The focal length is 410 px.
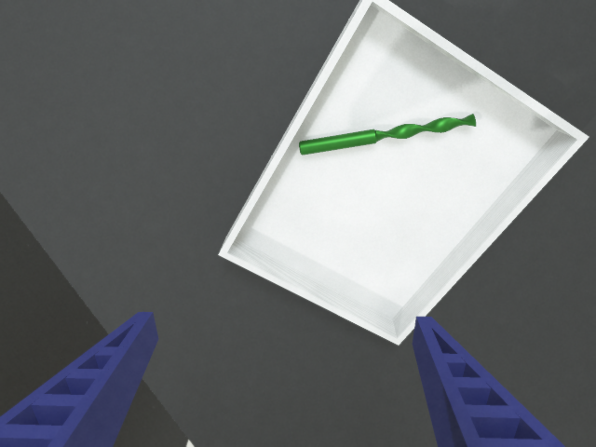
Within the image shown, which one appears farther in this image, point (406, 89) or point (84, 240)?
point (84, 240)

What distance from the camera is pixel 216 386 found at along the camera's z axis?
297mm

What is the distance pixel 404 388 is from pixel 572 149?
0.19 metres

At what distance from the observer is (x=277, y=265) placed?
23.8 cm

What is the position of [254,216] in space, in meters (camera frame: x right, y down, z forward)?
(-0.024, -0.004, 0.232)

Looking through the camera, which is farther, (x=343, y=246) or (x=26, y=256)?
(x=26, y=256)

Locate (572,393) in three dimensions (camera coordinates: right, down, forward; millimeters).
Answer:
(188, 117, 283)

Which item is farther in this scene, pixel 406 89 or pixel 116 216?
pixel 116 216

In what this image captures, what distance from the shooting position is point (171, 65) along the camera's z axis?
0.662 feet

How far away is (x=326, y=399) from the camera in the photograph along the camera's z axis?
0.30m

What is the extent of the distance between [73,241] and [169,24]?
0.14m

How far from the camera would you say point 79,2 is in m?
0.19

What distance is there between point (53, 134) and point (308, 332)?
189 millimetres

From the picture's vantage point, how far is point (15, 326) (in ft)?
1.81

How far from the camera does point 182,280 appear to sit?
257mm

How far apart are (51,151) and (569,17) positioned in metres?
0.26

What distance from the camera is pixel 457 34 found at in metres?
0.19
